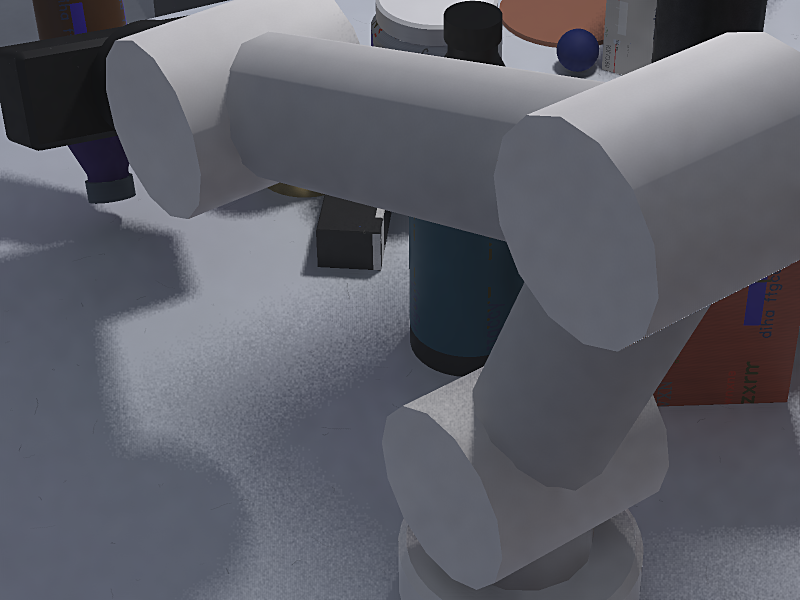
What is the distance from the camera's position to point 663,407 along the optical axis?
988 millimetres

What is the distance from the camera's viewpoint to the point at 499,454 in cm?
77.4

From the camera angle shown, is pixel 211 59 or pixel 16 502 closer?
pixel 211 59

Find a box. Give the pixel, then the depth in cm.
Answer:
(351, 234), 107.5 cm

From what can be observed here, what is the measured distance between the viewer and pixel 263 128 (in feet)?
2.621

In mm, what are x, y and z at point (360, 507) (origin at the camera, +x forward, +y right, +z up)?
(929, -21, -108)

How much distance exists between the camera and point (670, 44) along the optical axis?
3.594 ft

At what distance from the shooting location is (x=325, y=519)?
3.027 feet

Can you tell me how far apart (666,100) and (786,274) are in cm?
33.4

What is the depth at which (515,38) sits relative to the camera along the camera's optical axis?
1.311 meters

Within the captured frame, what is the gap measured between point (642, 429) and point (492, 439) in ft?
0.252

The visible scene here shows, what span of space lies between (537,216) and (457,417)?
15.7 centimetres

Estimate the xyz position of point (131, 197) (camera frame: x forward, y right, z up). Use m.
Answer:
(1.114, -0.168, 0.064)

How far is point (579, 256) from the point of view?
0.638 meters

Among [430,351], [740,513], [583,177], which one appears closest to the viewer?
[583,177]

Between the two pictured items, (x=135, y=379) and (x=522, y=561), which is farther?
(x=135, y=379)

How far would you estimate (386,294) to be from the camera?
42.19 inches

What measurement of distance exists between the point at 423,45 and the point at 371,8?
0.294m
